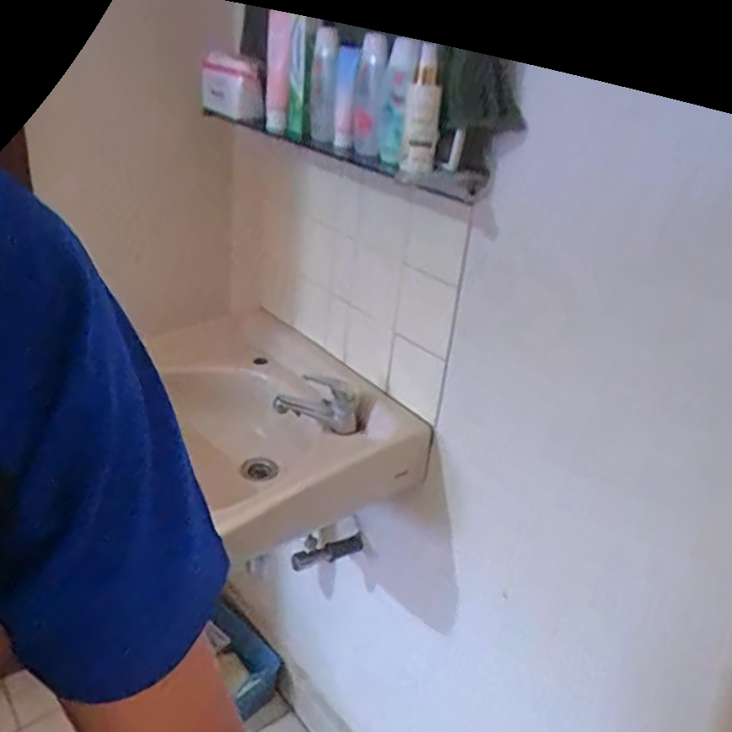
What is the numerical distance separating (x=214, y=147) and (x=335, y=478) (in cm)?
71.5

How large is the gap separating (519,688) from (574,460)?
45.8 centimetres

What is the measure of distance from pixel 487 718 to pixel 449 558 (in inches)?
12.61

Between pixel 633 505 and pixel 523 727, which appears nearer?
pixel 633 505

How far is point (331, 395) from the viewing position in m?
1.003

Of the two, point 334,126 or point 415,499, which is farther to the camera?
point 415,499

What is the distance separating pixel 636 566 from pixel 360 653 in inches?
25.60

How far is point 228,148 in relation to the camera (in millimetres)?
1290

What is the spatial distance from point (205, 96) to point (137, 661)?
928 millimetres

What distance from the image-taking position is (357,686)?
1.308 m

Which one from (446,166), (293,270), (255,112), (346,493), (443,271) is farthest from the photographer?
(293,270)

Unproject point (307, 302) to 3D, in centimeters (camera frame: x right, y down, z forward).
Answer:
(-10.4, -11.3, 116.2)

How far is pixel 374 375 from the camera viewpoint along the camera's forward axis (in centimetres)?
102.3

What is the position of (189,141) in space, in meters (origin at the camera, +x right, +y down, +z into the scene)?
(-0.363, -0.461, 1.349)

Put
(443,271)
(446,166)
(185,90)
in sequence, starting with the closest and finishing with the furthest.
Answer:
(446,166), (443,271), (185,90)

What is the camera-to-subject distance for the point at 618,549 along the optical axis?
83.6cm

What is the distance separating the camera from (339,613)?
4.272 feet

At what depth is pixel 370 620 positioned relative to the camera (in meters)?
1.234

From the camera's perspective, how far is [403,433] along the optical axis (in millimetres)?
999

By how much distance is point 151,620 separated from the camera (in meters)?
0.276

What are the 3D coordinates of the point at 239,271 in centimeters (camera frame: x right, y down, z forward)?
(-25.4, -18.9, 132.3)

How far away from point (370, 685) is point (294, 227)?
2.913 ft

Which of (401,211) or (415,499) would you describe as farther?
(415,499)
